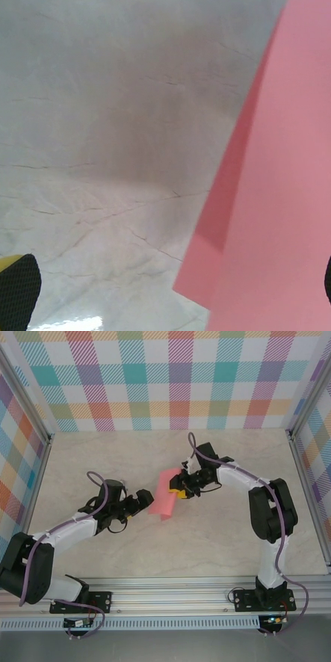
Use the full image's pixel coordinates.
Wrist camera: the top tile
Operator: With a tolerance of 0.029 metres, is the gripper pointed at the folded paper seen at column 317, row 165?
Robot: No.
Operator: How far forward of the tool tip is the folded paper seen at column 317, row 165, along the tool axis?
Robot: Approximately 60 millimetres.
